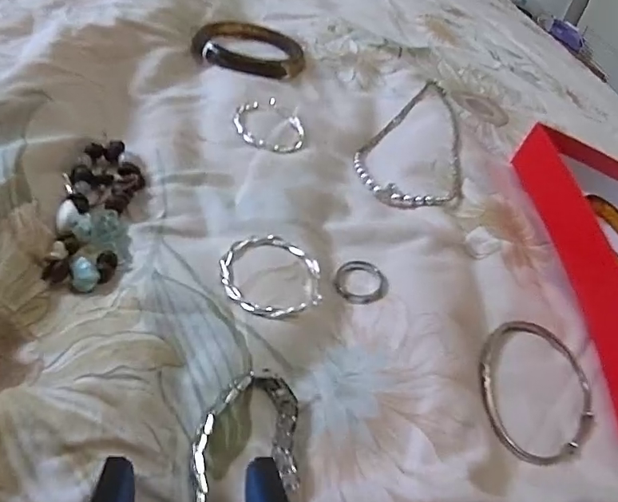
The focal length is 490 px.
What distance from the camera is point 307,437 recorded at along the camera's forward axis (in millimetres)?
151

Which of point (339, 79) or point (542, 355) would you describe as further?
point (339, 79)

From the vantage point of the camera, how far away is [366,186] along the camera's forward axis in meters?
0.26

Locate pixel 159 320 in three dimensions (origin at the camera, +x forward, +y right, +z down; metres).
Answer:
(0.161, -0.051, 0.023)

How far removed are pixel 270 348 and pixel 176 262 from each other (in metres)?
0.05

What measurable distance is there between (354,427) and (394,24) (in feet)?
1.43

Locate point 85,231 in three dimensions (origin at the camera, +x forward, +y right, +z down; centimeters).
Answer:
(17.7, -8.6, -1.0)

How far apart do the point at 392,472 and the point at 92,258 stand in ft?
0.43

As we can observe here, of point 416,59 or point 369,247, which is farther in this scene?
point 416,59

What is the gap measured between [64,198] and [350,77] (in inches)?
8.93

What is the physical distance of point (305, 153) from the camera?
10.08 inches

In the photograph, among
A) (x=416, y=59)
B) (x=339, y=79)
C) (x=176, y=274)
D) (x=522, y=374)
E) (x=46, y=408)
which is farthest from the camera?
(x=416, y=59)

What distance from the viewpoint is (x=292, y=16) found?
1.285 ft

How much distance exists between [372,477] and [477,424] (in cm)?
5.0

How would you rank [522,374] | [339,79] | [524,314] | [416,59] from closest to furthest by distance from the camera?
[522,374], [524,314], [339,79], [416,59]

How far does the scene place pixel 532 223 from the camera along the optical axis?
0.945ft

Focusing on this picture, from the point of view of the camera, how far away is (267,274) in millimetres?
191

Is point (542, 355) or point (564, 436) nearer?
point (564, 436)

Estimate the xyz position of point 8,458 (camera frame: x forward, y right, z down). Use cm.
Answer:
(10.7, -8.1, 5.6)

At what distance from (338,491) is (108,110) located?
0.21 meters

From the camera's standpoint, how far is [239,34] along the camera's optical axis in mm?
328

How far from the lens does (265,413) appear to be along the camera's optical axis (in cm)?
15.2

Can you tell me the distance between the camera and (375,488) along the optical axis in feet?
0.47
